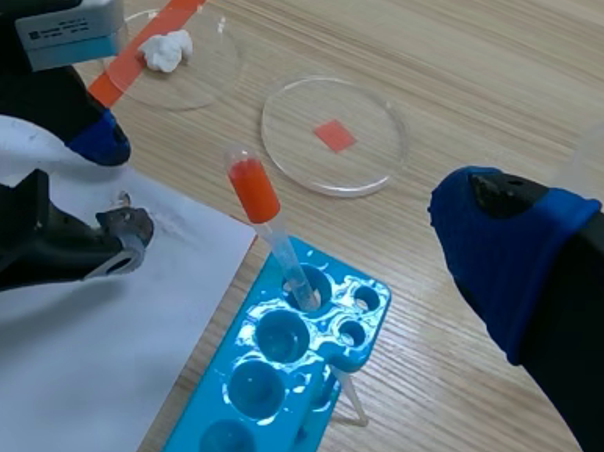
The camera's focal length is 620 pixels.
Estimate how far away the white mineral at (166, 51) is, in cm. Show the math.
Real size ≈ 3.3 cm
Edges: (146, 63), (190, 38)
Apparent size = √((190 - 146)² + (63 - 38)²) = 51 px
Depth = focal length × real size / apparent size = 620 × 3.3 / 51 = 40.1 cm
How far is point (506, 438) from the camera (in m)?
0.29
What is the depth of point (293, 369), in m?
0.28
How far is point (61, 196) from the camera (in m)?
0.33
